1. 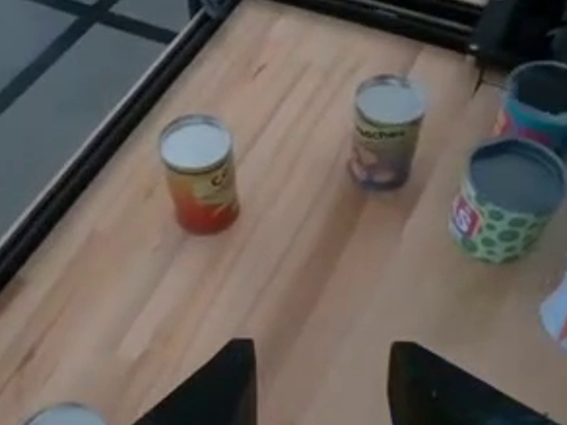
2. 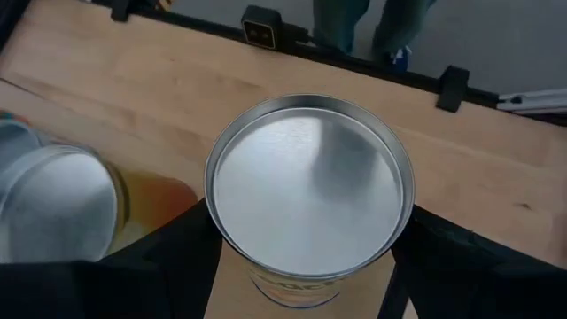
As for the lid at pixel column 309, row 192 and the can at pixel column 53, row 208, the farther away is the can.
